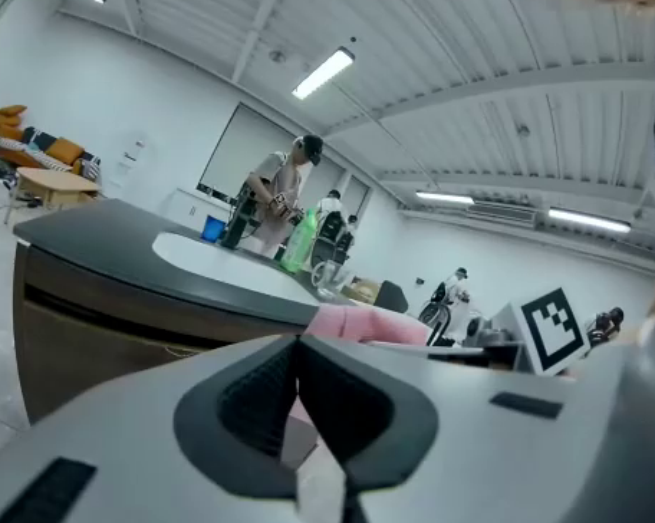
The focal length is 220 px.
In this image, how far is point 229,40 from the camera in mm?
1824

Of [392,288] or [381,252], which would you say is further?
[381,252]

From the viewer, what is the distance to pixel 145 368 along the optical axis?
25.2cm

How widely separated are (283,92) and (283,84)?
24.8cm

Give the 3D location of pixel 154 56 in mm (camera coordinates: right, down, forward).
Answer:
(-2631, -3208, 1812)

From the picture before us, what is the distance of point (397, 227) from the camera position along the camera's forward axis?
218.05 inches

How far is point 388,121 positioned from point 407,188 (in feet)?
7.446

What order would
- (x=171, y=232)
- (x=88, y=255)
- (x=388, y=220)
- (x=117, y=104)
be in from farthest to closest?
(x=388, y=220) → (x=117, y=104) → (x=171, y=232) → (x=88, y=255)

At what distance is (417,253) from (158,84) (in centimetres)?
620.6

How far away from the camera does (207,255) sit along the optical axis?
46.5 centimetres

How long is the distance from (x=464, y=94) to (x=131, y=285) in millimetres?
2718

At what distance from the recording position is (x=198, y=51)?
6.736 feet

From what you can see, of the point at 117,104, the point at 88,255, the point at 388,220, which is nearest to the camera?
the point at 88,255

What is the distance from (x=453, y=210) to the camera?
4473 millimetres

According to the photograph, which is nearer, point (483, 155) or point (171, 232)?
point (171, 232)

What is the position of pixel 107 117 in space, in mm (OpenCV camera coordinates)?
(-3246, -2095, 1768)

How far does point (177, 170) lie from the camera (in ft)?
8.979

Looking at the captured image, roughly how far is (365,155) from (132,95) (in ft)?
14.487

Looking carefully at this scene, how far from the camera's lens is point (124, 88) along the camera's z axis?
1.753 meters

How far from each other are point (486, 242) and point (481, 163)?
70.51 inches

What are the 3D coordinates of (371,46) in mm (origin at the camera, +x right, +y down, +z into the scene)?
(551, -2139, 1596)

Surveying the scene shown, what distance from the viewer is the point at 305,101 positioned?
2969mm

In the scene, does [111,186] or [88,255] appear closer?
[88,255]
